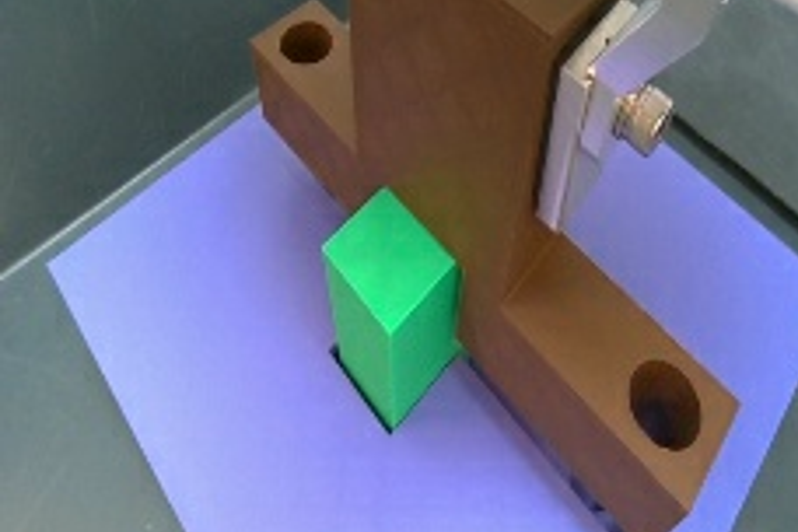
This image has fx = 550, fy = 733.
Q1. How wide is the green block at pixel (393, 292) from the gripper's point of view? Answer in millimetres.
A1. 58

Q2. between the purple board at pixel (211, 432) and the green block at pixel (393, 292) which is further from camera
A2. purple board

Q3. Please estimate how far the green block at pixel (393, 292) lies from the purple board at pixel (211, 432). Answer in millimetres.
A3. 82

